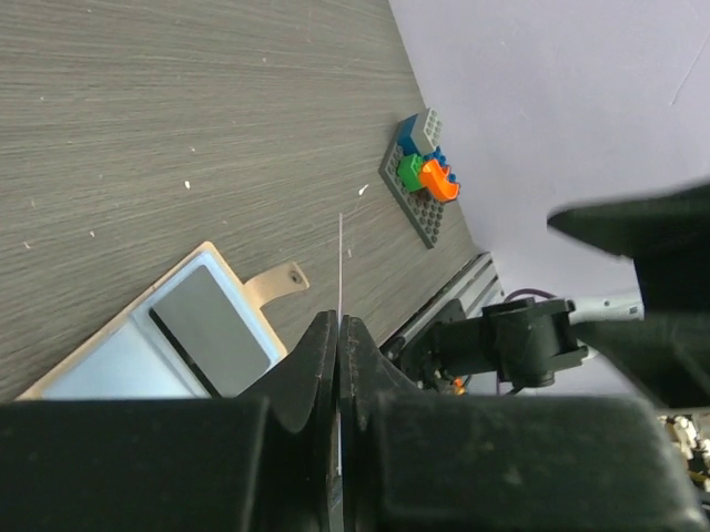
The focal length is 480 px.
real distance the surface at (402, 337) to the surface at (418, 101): 393 millimeters
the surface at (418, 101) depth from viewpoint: 726 millimeters
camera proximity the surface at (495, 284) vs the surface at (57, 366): the surface at (57, 366)
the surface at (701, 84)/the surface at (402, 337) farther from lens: the surface at (701, 84)
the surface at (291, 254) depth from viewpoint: 395 millimeters
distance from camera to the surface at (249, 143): 386 millimeters
